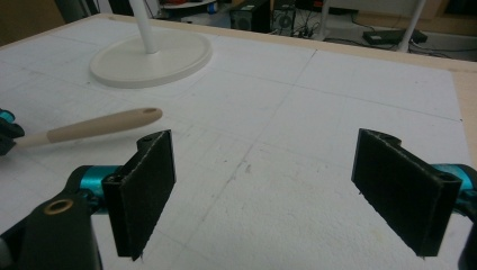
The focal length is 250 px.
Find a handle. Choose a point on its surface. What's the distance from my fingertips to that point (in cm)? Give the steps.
Where the fingertips would meet: at (257, 149), depth ~ 11.2 cm
Handle: at (101, 127), depth ~ 25.0 cm
Forward = object depth - fingertip depth = 25.0 - 11.2 = 13.8 cm
Right of the fingertips ~ -14.9 cm
Down from the fingertips ~ -1.4 cm
Straight-line distance = sqrt(forward**2 + right**2 + down**2) = sqrt(13.8**2 + (-14.9)**2 + (-1.4)**2) = 20.4 cm
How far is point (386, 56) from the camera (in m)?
0.397
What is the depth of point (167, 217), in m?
0.201
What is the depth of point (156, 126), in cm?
29.1
